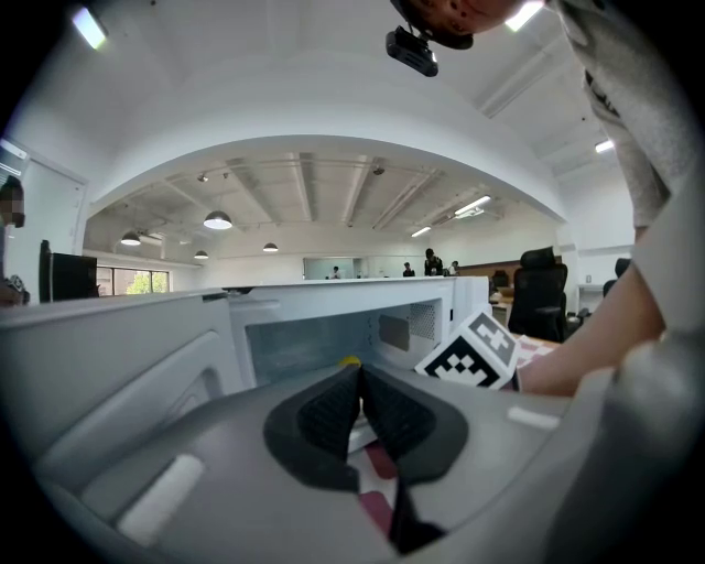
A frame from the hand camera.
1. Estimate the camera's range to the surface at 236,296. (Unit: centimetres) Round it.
Approx. 12 cm.
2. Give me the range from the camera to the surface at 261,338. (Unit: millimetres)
Approx. 346 mm.
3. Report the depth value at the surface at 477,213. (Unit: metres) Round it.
Approx. 3.59 m.
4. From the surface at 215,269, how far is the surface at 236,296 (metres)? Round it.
Approx. 5.71 m.
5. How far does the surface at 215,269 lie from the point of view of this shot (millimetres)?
Approx. 4103 mm.
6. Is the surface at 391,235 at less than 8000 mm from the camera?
Yes.
